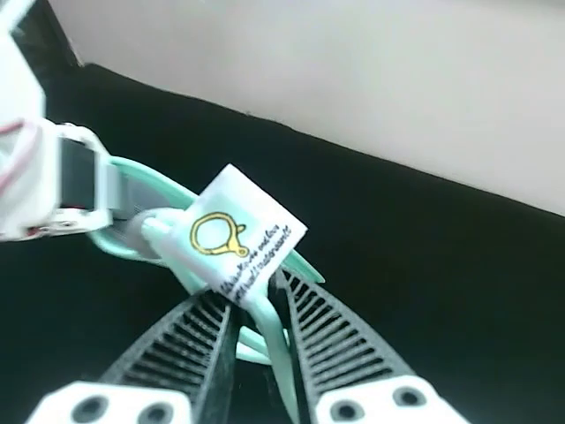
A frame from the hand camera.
Q: i need the depth for point (183, 134)
A rough figure will do.
A: around 560 mm
Q: Find the distance between point (486, 280) and the camera. A rough figure will do.
A: around 396 mm
Q: How far into the scene is point (381, 64), counting from the camera? A rough figure will do.
A: around 452 mm
Q: nearer the camera? point (544, 411) or point (46, 311)
A: point (544, 411)
Q: How far does point (382, 105) lie from the point of view of this shot? A rough figure will do.
A: around 488 mm
Q: Compute the depth of point (534, 45) in camera coordinates. A rough figure will do.
A: around 377 mm
